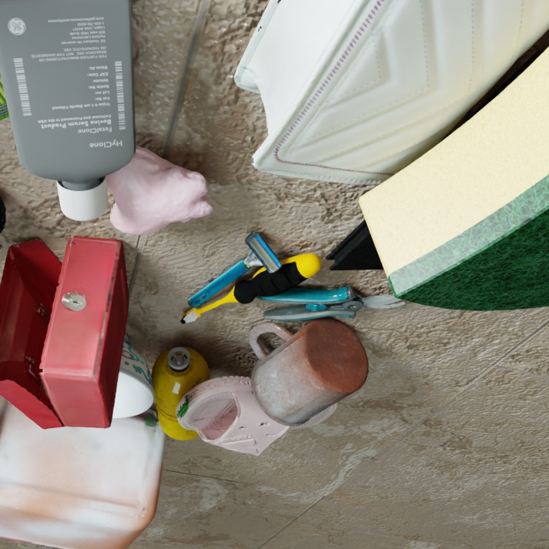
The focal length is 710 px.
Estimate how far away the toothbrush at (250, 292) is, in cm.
71.6
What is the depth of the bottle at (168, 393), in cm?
86.4
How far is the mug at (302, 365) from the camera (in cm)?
78.0
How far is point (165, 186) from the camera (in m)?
0.55
